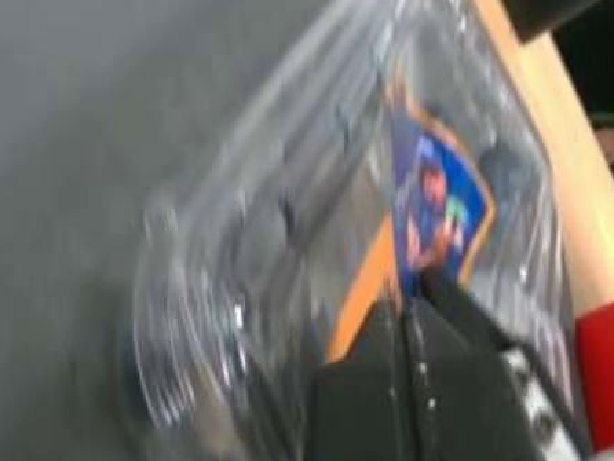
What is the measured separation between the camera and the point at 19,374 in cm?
9.9

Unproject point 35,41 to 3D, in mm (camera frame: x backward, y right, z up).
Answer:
(-123, -48, 25)

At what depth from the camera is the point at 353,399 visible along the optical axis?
11.8cm

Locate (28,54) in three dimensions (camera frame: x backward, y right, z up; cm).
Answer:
(-12.2, -4.8, 2.3)

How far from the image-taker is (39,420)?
9.9 cm

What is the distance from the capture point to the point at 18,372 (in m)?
0.099

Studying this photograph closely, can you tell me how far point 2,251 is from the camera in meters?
0.104

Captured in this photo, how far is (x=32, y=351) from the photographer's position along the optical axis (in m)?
0.102

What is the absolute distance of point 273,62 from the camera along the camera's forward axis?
0.198 meters

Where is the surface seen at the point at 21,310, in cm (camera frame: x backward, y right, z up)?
(-10.3, -4.3, -0.9)

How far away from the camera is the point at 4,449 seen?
3.67 inches

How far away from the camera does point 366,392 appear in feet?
0.391
